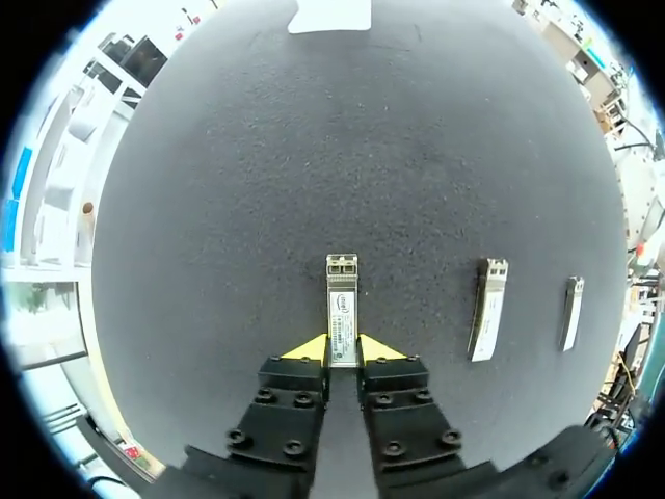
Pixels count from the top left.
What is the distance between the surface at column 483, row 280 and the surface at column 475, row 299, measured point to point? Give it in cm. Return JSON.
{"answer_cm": 1.2}

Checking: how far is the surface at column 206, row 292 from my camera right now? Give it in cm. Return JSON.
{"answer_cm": 11.2}

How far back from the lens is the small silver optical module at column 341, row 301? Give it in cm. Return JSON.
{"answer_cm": 9.8}

